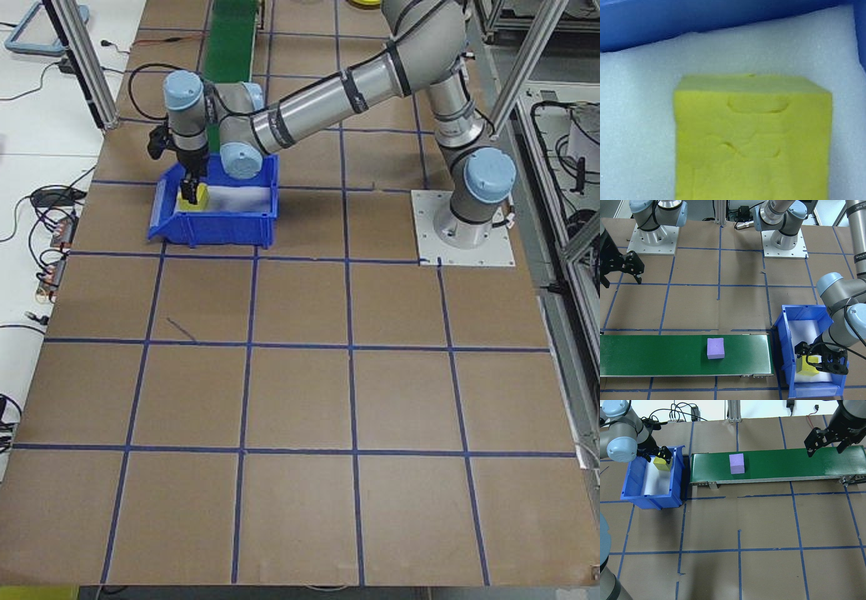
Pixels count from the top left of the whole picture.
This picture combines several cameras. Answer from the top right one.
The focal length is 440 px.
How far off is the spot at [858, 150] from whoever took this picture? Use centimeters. The estimated depth of the spot at [858, 150] from the camera is 23.6 centimeters.
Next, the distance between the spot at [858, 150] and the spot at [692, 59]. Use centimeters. The estimated distance from the spot at [692, 59] to the spot at [858, 150] is 9.9 centimeters.
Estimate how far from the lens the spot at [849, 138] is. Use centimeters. Measured from the camera, the spot at [849, 138] is 23.5 centimeters away.
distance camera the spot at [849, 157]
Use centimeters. In this image, the depth of the spot at [849, 157] is roughly 23.6 centimeters.
